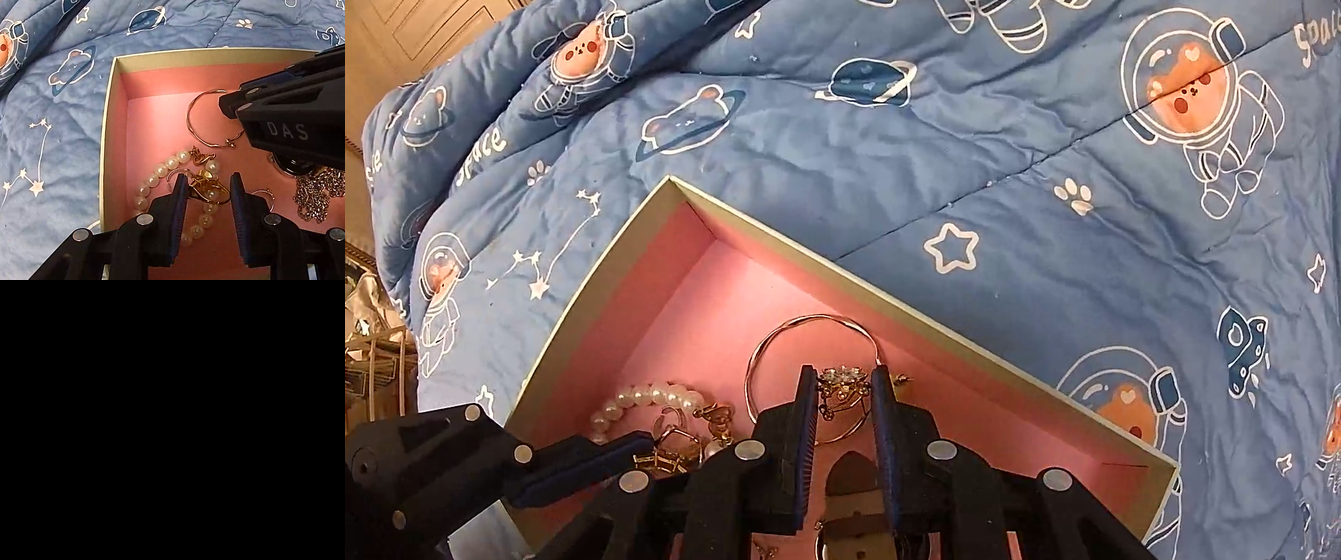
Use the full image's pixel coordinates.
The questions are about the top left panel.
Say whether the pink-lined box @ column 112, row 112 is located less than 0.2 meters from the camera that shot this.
Yes
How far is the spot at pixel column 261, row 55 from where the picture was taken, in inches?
Approx. 5.8 inches
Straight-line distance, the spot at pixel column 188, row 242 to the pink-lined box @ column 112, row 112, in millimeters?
Approx. 94 millimeters
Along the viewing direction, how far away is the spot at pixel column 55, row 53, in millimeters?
Approx. 213 millimeters
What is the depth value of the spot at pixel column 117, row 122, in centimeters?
Approx. 14.3 centimeters
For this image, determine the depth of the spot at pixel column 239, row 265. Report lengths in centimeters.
Approx. 11.9 centimeters
